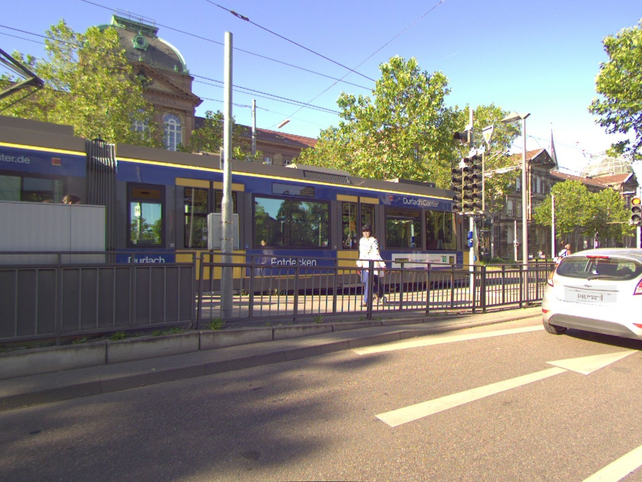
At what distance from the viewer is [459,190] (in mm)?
11952

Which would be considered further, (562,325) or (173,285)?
(562,325)

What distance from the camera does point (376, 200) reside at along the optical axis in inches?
456

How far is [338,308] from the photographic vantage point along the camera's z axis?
7211mm

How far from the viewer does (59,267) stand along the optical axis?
4.17 m

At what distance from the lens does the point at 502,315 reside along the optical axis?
768 centimetres

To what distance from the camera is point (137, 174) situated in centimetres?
799

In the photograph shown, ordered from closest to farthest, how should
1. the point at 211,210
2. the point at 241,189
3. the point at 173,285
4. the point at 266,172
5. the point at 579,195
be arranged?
the point at 173,285, the point at 211,210, the point at 241,189, the point at 266,172, the point at 579,195

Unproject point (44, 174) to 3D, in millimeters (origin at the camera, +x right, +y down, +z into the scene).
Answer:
(-4946, -1149, 7132)

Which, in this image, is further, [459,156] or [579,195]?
[579,195]

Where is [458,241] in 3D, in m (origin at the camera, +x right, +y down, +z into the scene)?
(4.89, 0.02, 14.02)

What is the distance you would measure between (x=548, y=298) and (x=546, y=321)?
50 cm

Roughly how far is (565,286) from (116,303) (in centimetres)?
610

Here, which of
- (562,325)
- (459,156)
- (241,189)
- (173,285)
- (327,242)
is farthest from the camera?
(459,156)

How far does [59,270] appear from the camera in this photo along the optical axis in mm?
4185

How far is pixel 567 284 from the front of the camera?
20.1 ft

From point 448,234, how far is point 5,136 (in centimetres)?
1194

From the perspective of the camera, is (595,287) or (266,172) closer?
(595,287)

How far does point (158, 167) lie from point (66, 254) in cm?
427

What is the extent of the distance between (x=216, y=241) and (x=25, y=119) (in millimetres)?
4775

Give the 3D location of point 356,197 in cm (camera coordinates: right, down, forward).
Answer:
(101, -119, 1117)

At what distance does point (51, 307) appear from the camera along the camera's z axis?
412cm

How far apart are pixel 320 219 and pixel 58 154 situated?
581 cm
